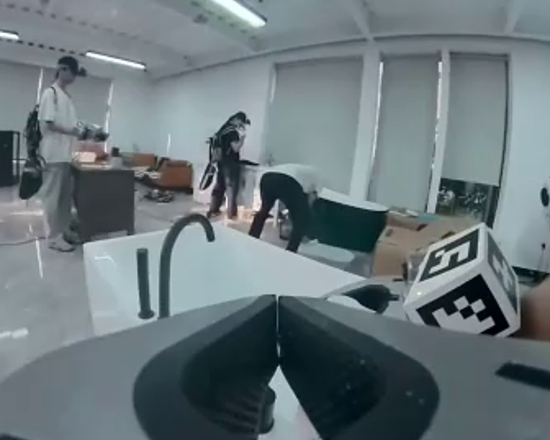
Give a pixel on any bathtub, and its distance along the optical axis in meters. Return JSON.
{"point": [231, 265], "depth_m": 1.3}

